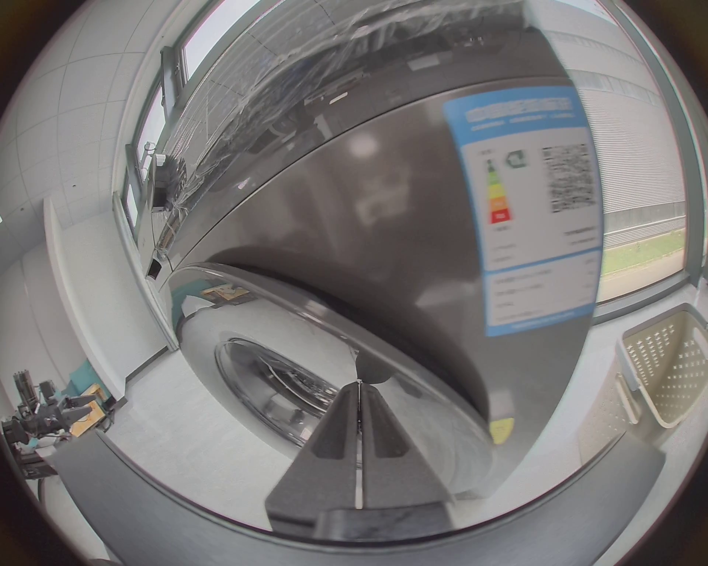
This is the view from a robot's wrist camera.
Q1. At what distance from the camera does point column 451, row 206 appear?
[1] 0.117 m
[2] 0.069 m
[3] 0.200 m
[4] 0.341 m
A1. [2]

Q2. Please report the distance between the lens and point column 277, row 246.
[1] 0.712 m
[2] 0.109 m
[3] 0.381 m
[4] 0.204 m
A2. [2]

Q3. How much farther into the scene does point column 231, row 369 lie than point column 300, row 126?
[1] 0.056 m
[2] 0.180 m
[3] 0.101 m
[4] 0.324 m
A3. [2]

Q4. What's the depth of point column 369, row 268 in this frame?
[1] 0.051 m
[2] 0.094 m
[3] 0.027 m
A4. [2]

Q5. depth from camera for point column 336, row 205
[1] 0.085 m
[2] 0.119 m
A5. [1]

